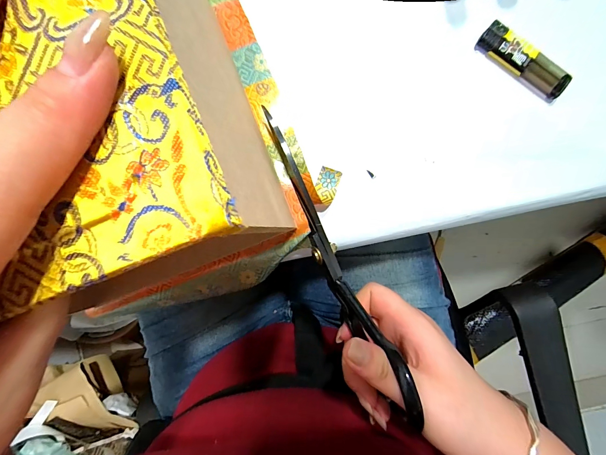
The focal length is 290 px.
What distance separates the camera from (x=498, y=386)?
0.878m

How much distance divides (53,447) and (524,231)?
1351 mm

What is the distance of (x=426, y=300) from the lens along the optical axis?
385mm

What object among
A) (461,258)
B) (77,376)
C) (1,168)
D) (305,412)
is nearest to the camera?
(1,168)

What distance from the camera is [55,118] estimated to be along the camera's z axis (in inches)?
2.73

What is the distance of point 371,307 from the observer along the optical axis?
231mm

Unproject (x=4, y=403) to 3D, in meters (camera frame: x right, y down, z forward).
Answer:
(-0.089, 0.053, 0.087)

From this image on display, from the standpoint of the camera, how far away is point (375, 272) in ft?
1.233

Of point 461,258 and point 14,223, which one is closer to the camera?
point 14,223

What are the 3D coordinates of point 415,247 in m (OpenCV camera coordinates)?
(0.153, 0.028, 0.394)

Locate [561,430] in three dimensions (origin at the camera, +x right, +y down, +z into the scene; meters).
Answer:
(0.335, 0.263, 0.376)

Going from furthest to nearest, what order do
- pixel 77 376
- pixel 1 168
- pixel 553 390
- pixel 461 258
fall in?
pixel 461 258 → pixel 77 376 → pixel 553 390 → pixel 1 168

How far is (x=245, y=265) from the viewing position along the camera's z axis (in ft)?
0.752

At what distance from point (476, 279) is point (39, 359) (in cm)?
111.8

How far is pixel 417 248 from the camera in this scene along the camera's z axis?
0.395 metres

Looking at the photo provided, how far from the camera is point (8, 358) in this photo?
0.089m

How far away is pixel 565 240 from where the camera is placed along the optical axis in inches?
38.12

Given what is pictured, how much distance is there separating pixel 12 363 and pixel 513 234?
1168 millimetres

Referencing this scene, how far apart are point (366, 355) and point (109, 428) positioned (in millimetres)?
705

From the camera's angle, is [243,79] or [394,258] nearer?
[243,79]

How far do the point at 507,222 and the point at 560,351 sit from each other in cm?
69.3

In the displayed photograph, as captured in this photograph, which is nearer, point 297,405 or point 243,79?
point 243,79

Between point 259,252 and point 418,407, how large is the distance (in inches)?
5.65
